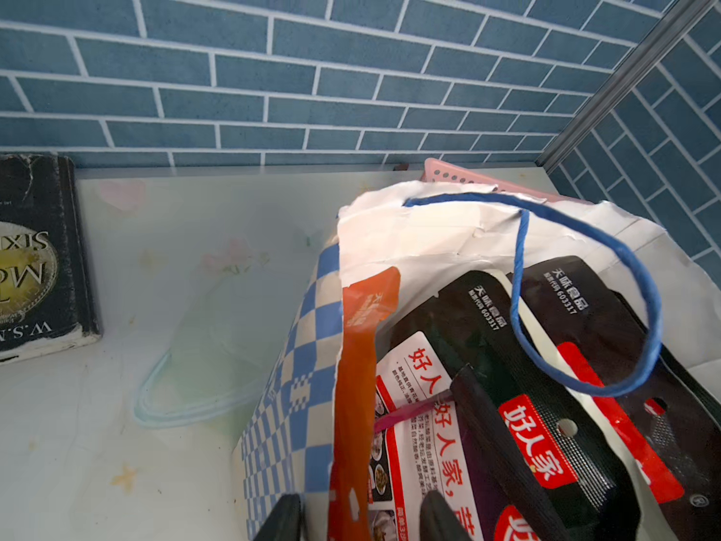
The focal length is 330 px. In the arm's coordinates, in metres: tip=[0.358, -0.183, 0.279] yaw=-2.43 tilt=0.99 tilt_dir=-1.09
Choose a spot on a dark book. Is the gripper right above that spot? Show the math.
Dark book: at (6, 253)
Where the gripper would land: (273, 496)
Error right in the image ≈ -0.279 m
Error up in the image ≈ 0.198 m
Image right, in the arm's axes = (cos(yaw), sin(yaw)) = (cos(-2.43), sin(-2.43)) = (-0.757, -0.653)
Image up, in the arm's axes = (-sin(yaw), cos(yaw)) = (0.653, -0.757)
Move = error right · image right + error up · image up = -0.279 · (-0.757, -0.653) + 0.198 · (0.653, -0.757) = (0.340, 0.032) m
New position = tip + move = (0.358, -0.183) + (0.340, 0.032) = (0.698, -0.151) m
Distance to move = √(0.340² + 0.032²) = 0.342 m
Lined up (within 0.02 m)? 0.342 ≥ 0.02, so no
